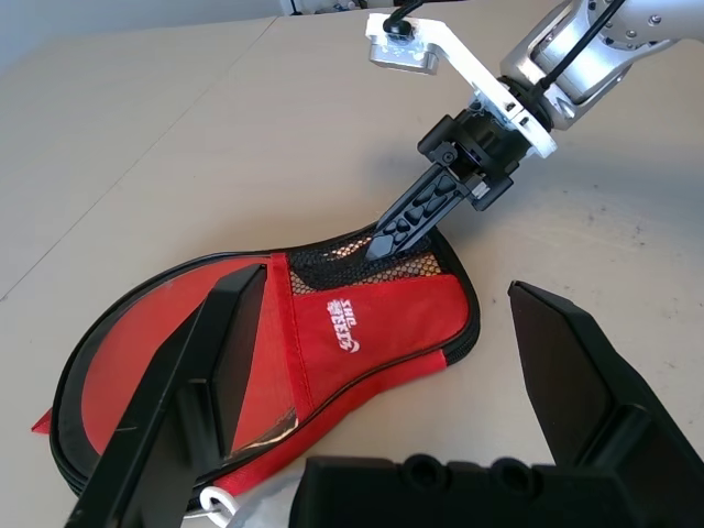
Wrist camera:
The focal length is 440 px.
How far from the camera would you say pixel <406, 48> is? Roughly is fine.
27 cm

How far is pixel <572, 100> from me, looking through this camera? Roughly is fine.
26 cm

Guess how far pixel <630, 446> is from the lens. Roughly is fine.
8 cm

